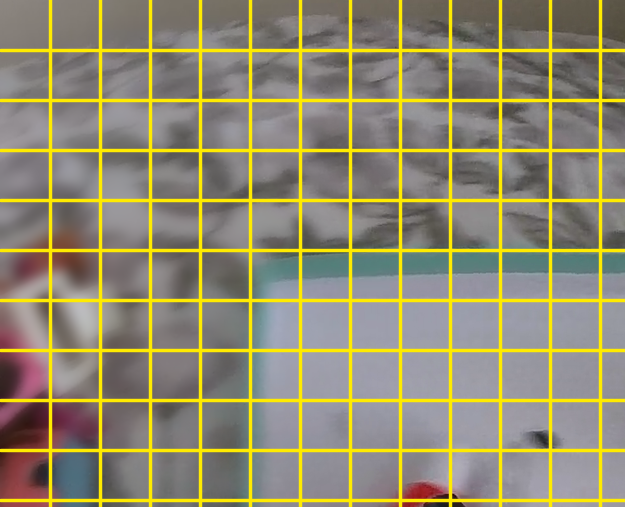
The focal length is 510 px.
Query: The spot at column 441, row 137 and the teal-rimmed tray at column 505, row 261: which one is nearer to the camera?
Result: Looking at the spot at column 441, row 137 and the teal-rimmed tray at column 505, row 261, the camera sits closer to the teal-rimmed tray at column 505, row 261.
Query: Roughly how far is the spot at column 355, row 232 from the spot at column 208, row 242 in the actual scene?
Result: The 3D distance between the spot at column 355, row 232 and the spot at column 208, row 242 comes to 3.0 inches.
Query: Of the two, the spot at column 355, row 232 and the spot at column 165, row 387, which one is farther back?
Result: Of the two, the spot at column 355, row 232 and the spot at column 165, row 387, the farther is the spot at column 355, row 232.
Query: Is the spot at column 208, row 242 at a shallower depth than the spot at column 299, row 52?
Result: Yes
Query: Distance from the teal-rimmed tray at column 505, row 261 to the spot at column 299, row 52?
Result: Measured point to point, the spot at column 299, row 52 and the teal-rimmed tray at column 505, row 261 are 9.9 inches apart.
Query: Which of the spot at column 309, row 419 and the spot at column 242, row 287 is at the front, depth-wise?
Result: Checking the spot at column 309, row 419 against the spot at column 242, row 287, the one with less depth is the spot at column 309, row 419.
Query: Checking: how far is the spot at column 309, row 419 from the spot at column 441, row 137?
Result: The distance of the spot at column 309, row 419 from the spot at column 441, row 137 is about 7.5 inches.
